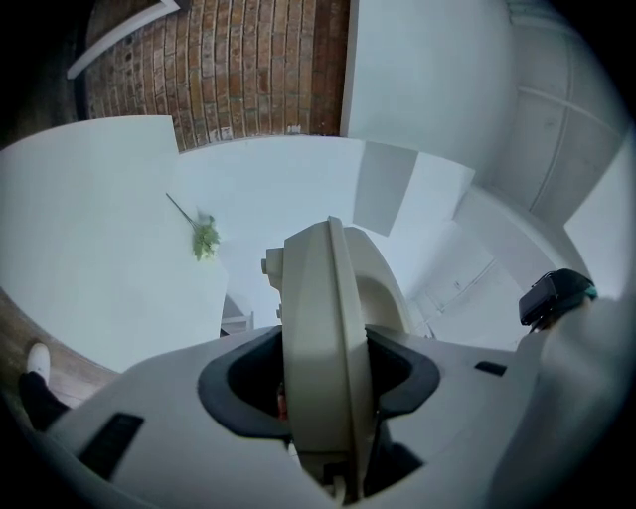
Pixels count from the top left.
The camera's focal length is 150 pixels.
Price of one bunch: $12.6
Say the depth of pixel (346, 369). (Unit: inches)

2.7 inches.

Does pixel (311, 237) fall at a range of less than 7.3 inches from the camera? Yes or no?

Yes.

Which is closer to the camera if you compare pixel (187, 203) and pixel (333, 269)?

Pixel (333, 269).

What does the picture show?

It shows a robot gripper's fisheye view of a room with white surfaces, a leafy sprig and a brick wall.

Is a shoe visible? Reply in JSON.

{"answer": "yes"}

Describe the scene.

A wide-angle view looks past a pale gripper in the centre toward white surfaces, with a sprig lying on one of them. Behind them is a brown brick wall, and white panels or cabinets are on the right. A person's foot in a white shoe is at the lower left, on a wooden floor.

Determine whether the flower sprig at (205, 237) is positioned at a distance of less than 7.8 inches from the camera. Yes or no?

No.

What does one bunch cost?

One bunch costs $12.6.

